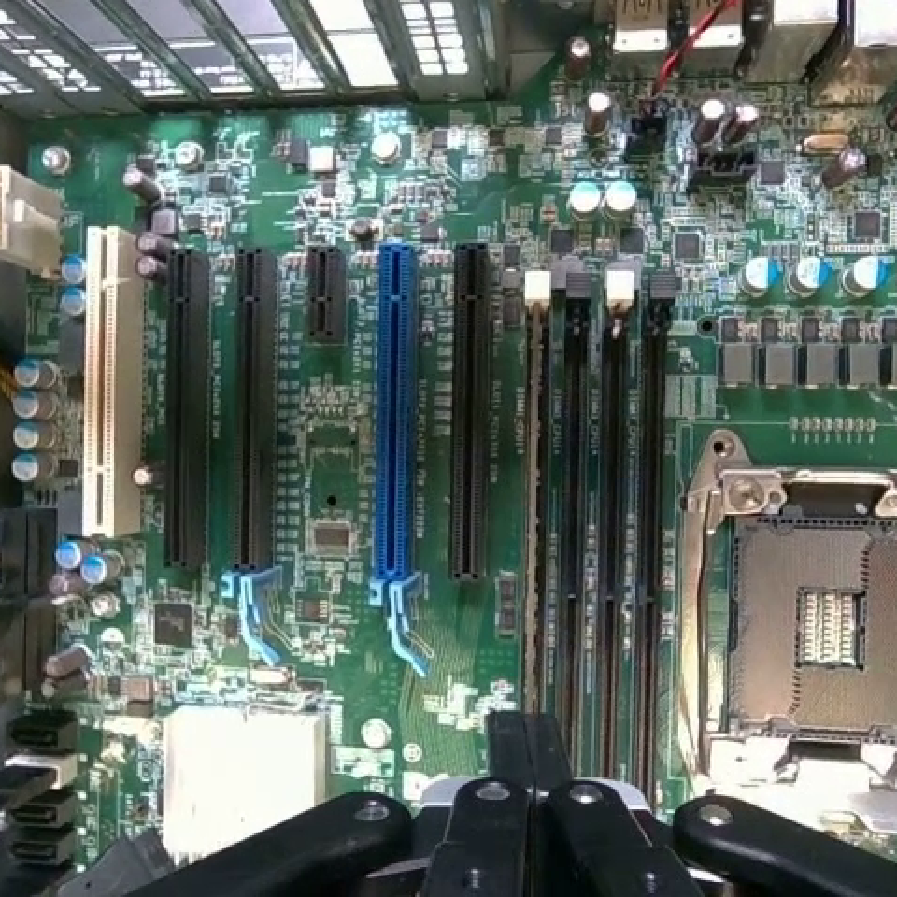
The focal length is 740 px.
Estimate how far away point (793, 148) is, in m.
0.195
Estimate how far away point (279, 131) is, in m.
0.211
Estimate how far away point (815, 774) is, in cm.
18.9
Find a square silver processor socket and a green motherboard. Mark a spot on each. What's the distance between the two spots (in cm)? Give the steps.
Square silver processor socket: at (838, 619), depth ≈ 19.3 cm
Green motherboard: at (337, 469), depth ≈ 21.0 cm
Offset in the image plane ≈ 14.1 cm
Depth offset = 21.0 - 19.3 = 1.7 cm
Distance = sqrt(offset in the image plane^2 + depth offset^2) = sqrt(14.1^2 + 1.7^2) = 14.2 cm
